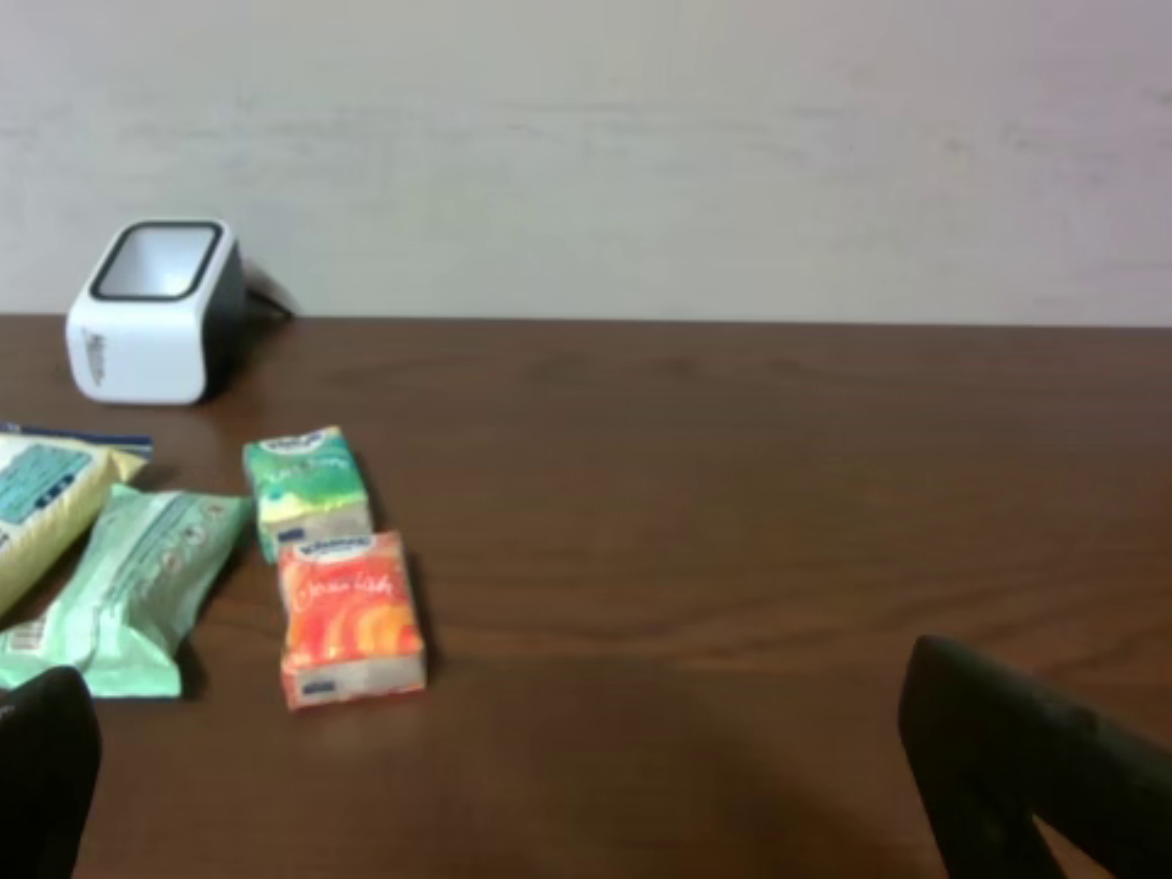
Q: The pale green pouch at 113,626 is the destination. Which way should the packet at 352,658 be pushed: left or right?
1) right
2) left
A: 2
Q: Would you say the packet at 352,658 is wider than 20 mm?
1) Yes
2) No
A: 1
